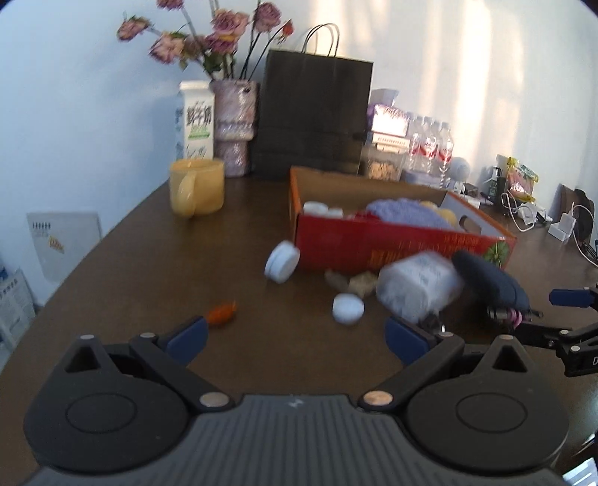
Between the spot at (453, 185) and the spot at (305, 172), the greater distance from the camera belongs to the spot at (453, 185).
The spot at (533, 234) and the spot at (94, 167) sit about 54 inches from each other.
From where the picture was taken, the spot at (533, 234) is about 24 inches away.
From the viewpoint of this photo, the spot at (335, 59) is 21 inches away.
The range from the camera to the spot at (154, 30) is 21 inches.
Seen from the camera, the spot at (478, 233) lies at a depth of 16 inches.
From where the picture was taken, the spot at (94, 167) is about 28 inches away.
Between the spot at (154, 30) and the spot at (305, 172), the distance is 25 inches.
